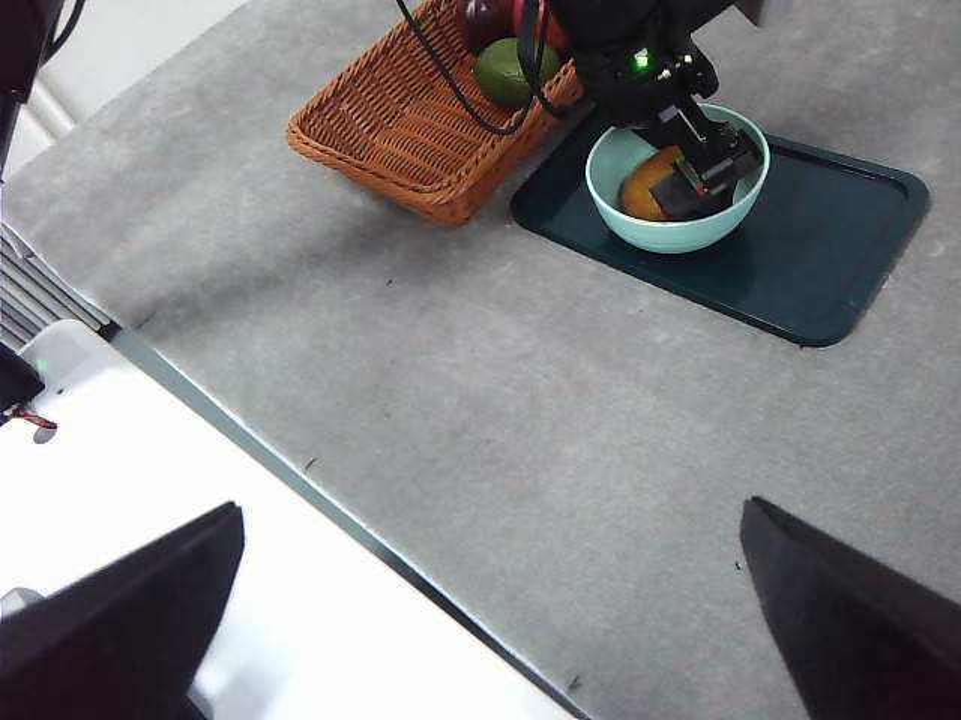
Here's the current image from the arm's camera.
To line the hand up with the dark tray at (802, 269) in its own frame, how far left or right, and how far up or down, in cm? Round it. Right by 21 centimetres / down by 4 centimetres.
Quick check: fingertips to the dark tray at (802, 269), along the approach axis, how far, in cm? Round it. 34 centimetres.
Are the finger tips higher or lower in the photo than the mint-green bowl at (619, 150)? Lower.
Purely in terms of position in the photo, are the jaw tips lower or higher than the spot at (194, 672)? Higher.
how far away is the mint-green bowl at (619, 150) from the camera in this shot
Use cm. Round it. 49 centimetres.
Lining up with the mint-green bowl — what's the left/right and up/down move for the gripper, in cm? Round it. Right by 9 centimetres / up by 3 centimetres.
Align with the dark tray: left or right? Right.
